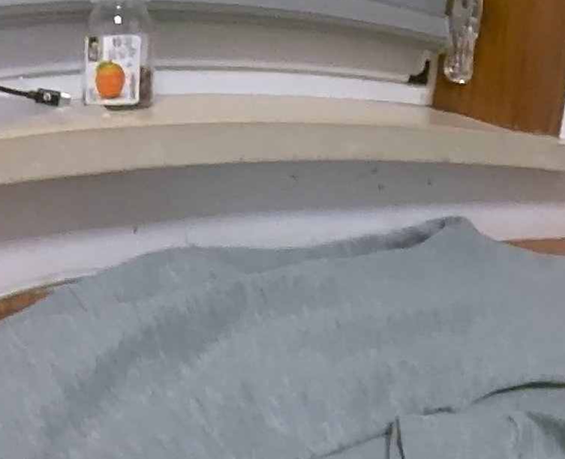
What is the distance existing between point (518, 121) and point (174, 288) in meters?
0.356

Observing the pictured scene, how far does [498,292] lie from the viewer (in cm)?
37.9

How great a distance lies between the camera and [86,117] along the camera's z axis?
12.54 inches

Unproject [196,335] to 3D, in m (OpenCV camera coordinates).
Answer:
(-0.042, 0.052, 0.272)

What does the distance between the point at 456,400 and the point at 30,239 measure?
0.269m

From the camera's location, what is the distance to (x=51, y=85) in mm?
373

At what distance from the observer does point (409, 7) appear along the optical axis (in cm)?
48.2

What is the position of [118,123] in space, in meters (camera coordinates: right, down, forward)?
(-0.090, -0.062, 0.304)

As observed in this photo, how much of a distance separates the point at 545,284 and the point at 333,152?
19.5 cm

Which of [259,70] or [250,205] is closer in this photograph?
[250,205]

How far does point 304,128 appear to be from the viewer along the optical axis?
35.3cm

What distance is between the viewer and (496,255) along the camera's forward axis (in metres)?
0.447

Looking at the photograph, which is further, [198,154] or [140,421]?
[198,154]

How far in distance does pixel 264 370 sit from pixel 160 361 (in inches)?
1.90

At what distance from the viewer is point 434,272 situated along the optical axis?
39.5cm

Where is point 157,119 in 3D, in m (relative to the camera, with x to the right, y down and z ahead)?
(-0.072, -0.066, 0.323)

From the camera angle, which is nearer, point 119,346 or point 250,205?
point 119,346

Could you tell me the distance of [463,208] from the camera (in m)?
0.502

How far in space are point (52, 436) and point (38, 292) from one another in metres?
0.155

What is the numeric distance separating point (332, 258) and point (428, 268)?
2.91 inches

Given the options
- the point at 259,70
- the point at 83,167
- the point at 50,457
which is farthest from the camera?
the point at 259,70

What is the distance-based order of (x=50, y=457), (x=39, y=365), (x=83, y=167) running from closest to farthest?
(x=50, y=457)
(x=39, y=365)
(x=83, y=167)

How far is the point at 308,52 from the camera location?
48.1cm
